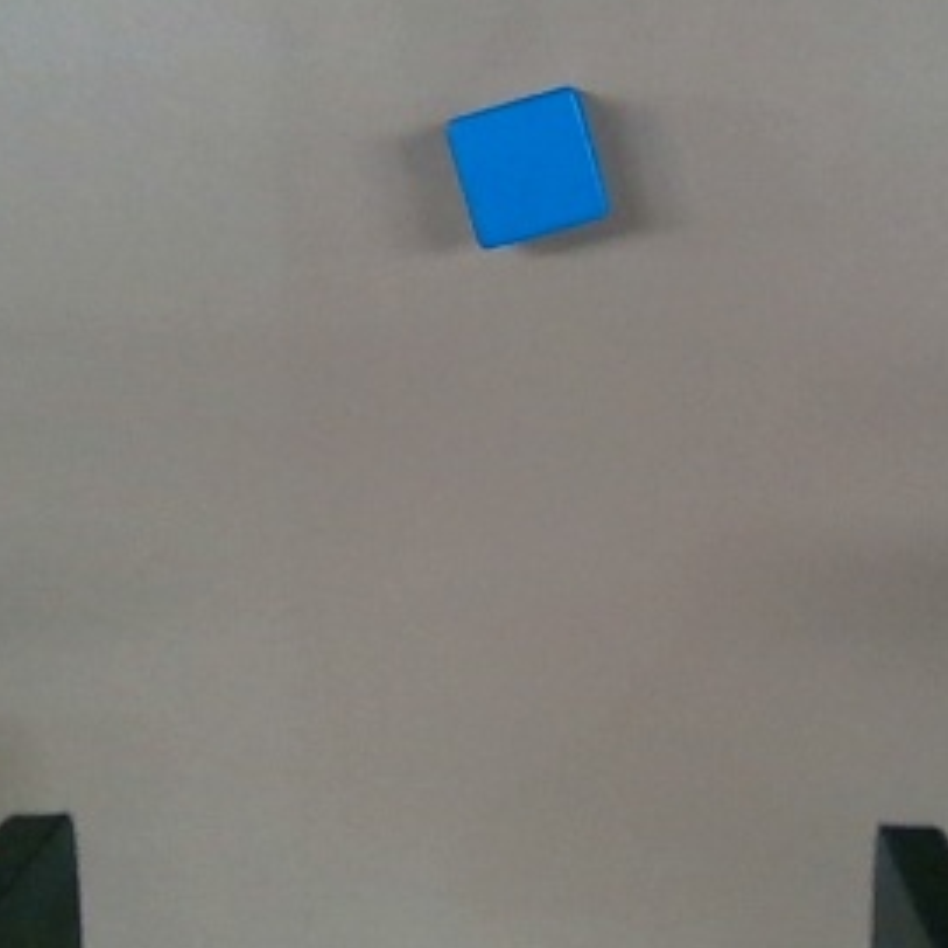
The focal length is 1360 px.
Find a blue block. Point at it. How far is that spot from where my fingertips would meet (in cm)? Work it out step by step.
Where the fingertips would meet: at (489, 858), depth: about 16.4 cm
Blue block: at (526, 169), depth: about 49.4 cm
Ahead = object depth - fingertip depth = 49.4 - 16.4 = 33.0 cm
Right of the fingertips: about -0.8 cm
Down from the fingertips: about -13.1 cm
Distance = sqrt(ahead^2 + right^2 + down^2) = sqrt(33.0^2 + (-0.8)^2 + (-13.1)^2) = 35.5 cm
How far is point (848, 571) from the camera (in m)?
0.58
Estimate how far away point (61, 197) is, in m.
0.55
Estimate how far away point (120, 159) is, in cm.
54.2
